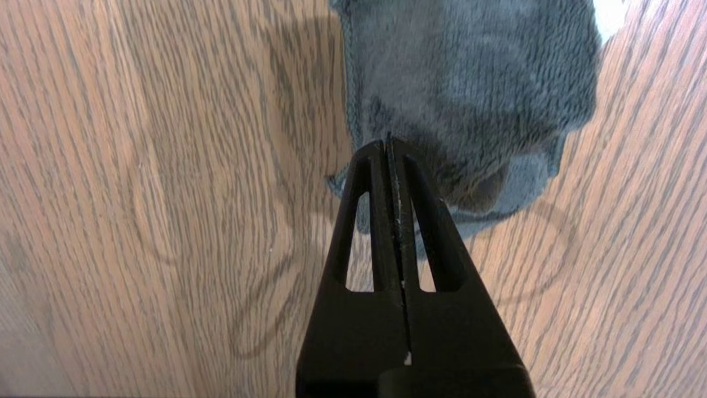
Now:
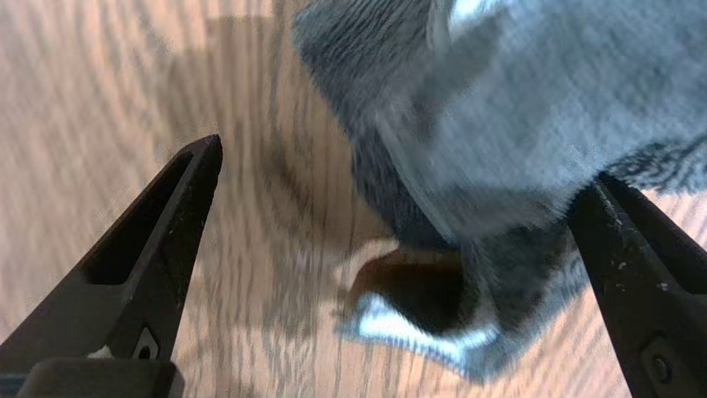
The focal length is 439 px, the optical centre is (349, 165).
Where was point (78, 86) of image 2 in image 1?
[222, 14]
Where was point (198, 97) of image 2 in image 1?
[304, 21]
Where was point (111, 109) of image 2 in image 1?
[244, 31]
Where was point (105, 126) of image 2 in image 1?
[238, 44]
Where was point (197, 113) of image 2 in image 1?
[303, 33]
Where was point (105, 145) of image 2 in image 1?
[238, 59]
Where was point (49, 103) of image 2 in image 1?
[202, 27]
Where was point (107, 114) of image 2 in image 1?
[241, 35]
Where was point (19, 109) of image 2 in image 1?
[182, 32]
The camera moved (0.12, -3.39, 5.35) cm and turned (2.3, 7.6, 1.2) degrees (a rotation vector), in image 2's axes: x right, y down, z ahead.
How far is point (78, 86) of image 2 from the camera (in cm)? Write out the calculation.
Same point in image 1: (222, 14)
Lens distortion: small
Corrected for the turn = (222, 14) rotated by (-2.3, -7.6, -1.2) degrees = (155, 30)
Shift in x = 155 - 78 = 77 px
Pixels from centre = 155 - 349 = -194 px
Depth = (focal length * move right - pixels from centre * move ahead) / shift = (439 * 0.12 - (-194) * 5.35) / 77 = (52.68 - (-1037.9)) / 77 = 1090.58 / 77 = 14.2 cm
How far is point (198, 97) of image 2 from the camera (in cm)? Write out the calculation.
Same point in image 1: (304, 21)
Lens distortion: small
Corrected for the turn = (304, 21) rotated by (-2.3, -7.6, -1.2) degrees = (242, 39)
Shift in y = 39 - 97 = -58 px
Pixels from centre = 39 - 165 = -126 px
Depth = (focal length * move down - pixels from centre * move ahead) / shift = (439 * (-3.39) - (-126) * 5.35) / (-58) = (-1488.21 - (-674.1)) / (-58) = -814.11 / (-58) = 14.0 cm
